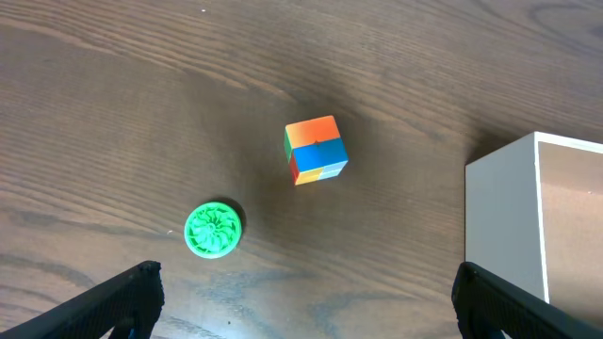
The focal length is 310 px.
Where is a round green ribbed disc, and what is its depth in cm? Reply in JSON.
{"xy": [212, 229], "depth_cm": 28.2}
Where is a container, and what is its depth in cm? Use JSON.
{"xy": [505, 218], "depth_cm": 27.7}
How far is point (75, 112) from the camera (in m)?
0.324
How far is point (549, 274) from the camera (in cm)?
32.9
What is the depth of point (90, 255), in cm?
28.6
